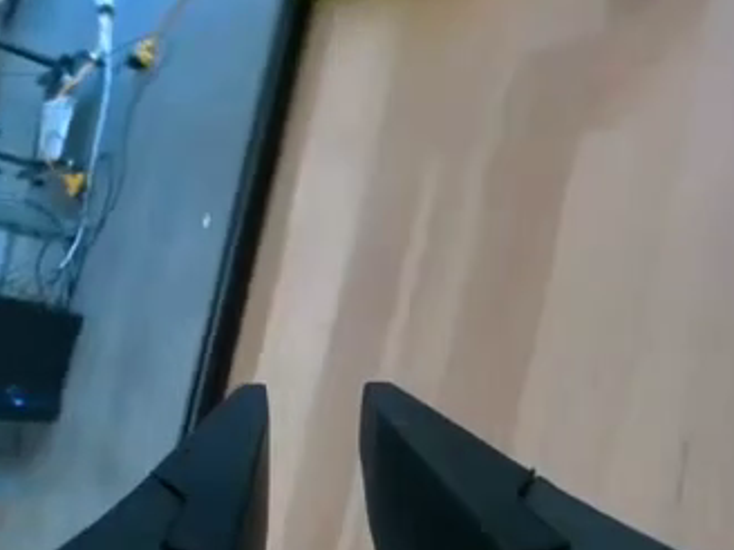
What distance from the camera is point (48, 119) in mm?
3106

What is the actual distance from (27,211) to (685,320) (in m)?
3.09

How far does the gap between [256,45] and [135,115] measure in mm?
811

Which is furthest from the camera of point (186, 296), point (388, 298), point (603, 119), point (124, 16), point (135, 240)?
point (124, 16)

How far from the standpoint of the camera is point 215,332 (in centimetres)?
52.1

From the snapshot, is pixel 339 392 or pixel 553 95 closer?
pixel 553 95

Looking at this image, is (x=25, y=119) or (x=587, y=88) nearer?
(x=587, y=88)

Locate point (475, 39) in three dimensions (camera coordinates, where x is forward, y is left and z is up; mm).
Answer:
(424, -58, 131)

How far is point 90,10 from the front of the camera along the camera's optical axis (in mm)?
3264

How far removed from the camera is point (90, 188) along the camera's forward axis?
2.94m

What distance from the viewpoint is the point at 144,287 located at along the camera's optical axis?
2.40 meters

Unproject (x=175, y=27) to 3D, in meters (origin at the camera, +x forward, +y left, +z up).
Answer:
(2.651, 0.718, 0.926)

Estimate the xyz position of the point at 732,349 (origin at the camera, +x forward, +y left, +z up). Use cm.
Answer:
(29.6, -13.3, -2.8)

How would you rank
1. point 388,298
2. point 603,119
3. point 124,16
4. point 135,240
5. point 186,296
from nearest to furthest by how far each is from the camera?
point 603,119 → point 388,298 → point 186,296 → point 135,240 → point 124,16

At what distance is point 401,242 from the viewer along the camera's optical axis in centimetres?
42.8

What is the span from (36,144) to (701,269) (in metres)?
3.40

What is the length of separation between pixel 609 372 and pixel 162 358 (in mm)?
2039

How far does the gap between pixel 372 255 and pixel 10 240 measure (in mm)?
2965

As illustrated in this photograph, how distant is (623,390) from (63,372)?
2.75m

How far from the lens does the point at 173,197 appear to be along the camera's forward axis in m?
2.38

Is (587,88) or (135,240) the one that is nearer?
(587,88)

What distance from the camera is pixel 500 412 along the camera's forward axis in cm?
35.7

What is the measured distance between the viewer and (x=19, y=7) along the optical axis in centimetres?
417.5
